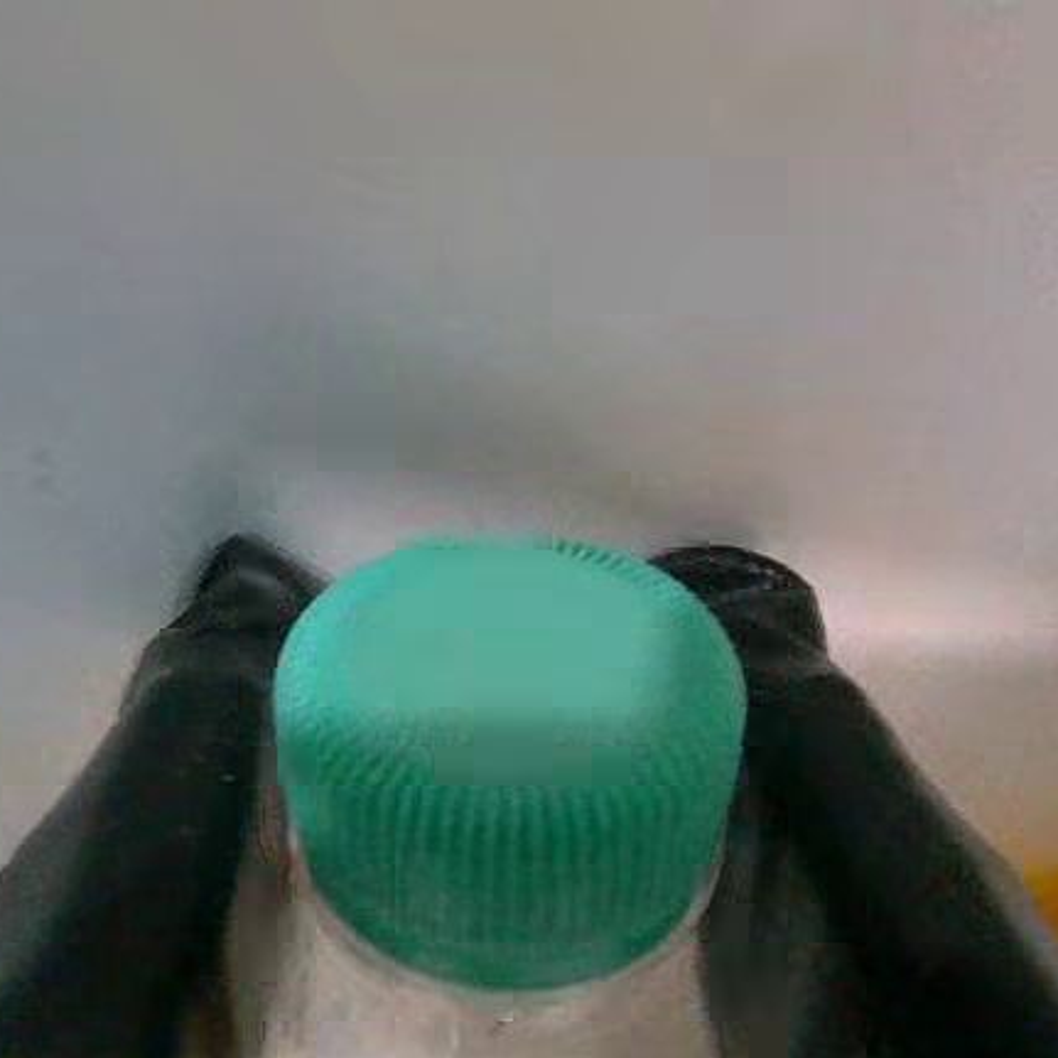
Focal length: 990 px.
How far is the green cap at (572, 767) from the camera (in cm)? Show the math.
True size ≈ 3.1 cm
Edge pixels: (278, 767), (737, 767)
Size in the image = 737 - 278 = 459 px
Distance from the camera = focal length · true size / size in the image = 990 · 3.1 / 459 = 6.7 cm
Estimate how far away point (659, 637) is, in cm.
6.9
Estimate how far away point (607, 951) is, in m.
0.068
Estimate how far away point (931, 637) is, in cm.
10.0
